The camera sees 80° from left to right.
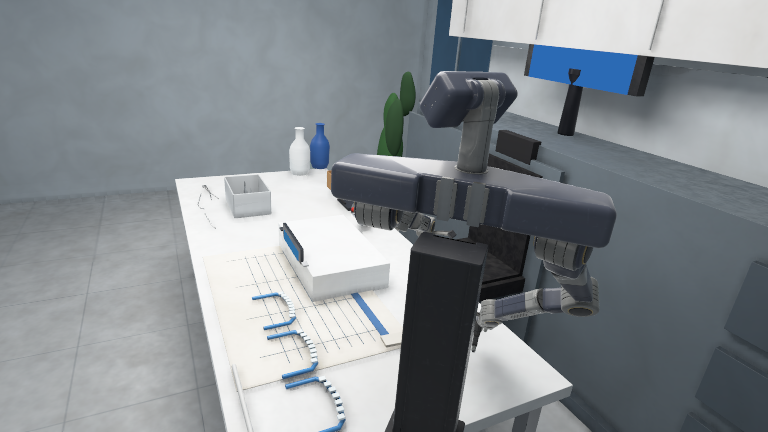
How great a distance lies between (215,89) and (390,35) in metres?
2.133

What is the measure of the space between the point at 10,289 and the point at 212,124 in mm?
2487

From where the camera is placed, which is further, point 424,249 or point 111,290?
point 111,290

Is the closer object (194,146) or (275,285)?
(275,285)

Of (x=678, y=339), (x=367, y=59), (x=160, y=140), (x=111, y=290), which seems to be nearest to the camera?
(x=678, y=339)

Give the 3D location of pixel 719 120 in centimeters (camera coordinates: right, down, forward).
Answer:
(171.9, -48.9, 236.7)

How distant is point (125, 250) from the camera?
3.796 meters

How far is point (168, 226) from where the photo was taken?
4.262m

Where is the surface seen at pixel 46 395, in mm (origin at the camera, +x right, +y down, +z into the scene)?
(-1724, 917, 2360)

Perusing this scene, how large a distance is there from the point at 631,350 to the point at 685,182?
2.658 feet

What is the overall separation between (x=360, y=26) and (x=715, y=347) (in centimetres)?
470.8

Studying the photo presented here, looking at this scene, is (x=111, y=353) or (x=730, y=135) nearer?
(x=730, y=135)

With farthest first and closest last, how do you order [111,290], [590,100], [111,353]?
[111,290]
[590,100]
[111,353]

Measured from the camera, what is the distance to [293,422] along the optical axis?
138.3cm

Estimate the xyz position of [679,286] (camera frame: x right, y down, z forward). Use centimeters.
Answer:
(123.4, 29.4, 193.0)

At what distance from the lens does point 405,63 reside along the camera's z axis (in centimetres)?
575.7

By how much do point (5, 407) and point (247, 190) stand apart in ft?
5.420

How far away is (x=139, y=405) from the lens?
7.680ft

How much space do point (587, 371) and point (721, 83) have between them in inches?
63.83

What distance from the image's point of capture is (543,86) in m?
3.397

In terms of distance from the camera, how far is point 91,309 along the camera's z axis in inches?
119.73

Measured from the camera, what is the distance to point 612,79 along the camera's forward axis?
8.216ft

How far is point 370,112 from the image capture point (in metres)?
5.800
